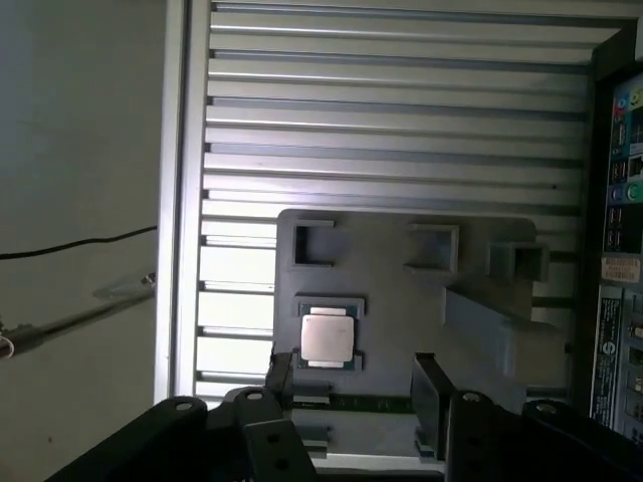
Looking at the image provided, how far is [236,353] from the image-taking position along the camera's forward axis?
346 millimetres

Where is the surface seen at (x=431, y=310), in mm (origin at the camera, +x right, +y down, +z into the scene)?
(92, 55, 334)

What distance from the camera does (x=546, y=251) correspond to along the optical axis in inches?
11.52

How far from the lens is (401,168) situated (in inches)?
13.29

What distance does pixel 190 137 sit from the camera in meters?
0.34

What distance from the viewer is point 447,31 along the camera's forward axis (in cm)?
33.2

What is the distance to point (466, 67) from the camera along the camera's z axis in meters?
0.33

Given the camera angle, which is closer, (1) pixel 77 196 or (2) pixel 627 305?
(2) pixel 627 305

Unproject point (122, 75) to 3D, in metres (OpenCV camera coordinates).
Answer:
(-0.602, -0.511, 1.181)

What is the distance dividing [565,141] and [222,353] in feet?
1.13

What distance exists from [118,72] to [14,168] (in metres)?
0.43

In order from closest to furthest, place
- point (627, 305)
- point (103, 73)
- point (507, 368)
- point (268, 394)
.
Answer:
point (268, 394), point (507, 368), point (627, 305), point (103, 73)

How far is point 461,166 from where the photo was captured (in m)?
0.34

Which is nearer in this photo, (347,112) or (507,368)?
(507,368)

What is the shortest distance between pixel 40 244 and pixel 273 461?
1.41 m

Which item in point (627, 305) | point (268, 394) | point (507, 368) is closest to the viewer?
point (268, 394)

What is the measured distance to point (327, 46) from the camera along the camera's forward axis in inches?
13.18

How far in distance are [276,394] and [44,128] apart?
141.3 centimetres

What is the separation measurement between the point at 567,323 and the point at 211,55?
0.38 m

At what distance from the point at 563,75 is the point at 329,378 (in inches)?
12.71

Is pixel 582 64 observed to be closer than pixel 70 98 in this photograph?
Yes

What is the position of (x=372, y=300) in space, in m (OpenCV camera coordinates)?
(0.042, 0.046, 0.334)

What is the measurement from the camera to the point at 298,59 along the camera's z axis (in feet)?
1.10
